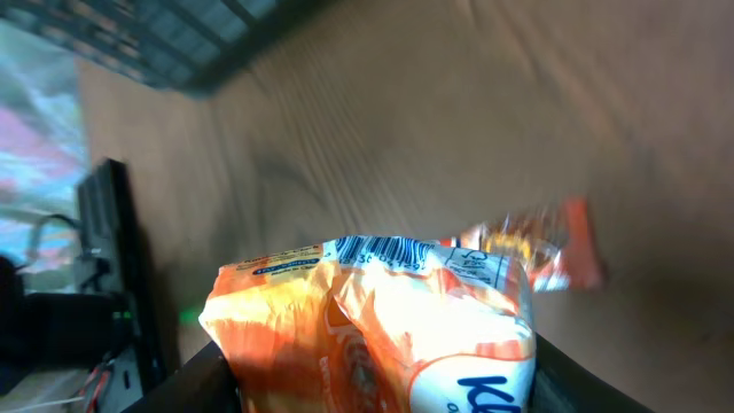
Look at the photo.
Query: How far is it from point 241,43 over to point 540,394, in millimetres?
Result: 376 mm.
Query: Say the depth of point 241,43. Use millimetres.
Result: 354 mm.
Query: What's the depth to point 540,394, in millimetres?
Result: 64 mm.
